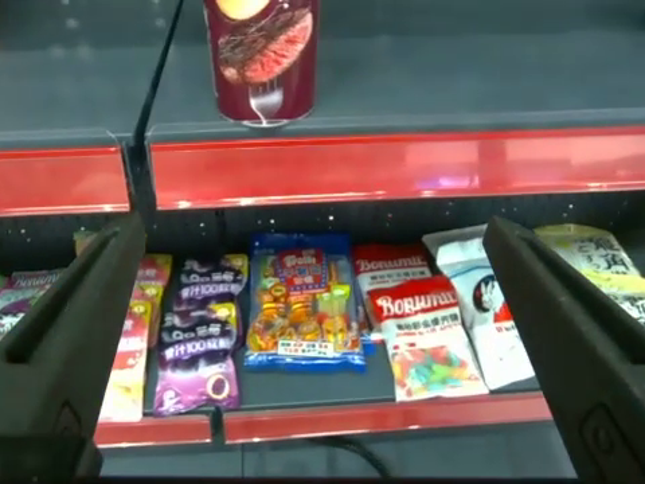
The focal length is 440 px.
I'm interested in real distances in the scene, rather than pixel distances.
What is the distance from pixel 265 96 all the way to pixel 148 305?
459 millimetres

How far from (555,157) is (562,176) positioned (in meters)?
0.01

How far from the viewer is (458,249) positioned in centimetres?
69.5

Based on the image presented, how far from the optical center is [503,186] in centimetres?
29.4

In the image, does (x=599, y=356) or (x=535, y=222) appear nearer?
(x=599, y=356)

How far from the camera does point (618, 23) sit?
42.0 centimetres

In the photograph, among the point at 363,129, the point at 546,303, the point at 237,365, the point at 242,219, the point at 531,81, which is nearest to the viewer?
the point at 546,303

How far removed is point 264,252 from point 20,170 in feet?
1.48

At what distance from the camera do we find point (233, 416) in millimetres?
561

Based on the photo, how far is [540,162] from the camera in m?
0.29

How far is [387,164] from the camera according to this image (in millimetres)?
279

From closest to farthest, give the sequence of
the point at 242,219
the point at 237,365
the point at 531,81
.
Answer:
the point at 531,81 → the point at 237,365 → the point at 242,219

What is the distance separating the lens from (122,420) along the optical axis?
0.55 meters

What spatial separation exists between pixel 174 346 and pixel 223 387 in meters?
0.10

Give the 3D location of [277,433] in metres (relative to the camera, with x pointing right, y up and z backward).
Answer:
(-0.060, -0.253, -0.578)

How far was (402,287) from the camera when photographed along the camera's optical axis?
0.67 meters

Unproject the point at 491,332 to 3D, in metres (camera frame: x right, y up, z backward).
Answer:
(0.233, -0.127, -0.640)

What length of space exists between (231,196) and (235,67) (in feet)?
0.25

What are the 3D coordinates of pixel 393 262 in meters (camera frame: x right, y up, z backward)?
(0.110, -0.034, -0.720)

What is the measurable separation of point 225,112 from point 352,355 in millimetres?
412

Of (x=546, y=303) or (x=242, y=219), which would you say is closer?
(x=546, y=303)

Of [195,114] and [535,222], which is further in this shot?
[535,222]

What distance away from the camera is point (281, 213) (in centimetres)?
71.0
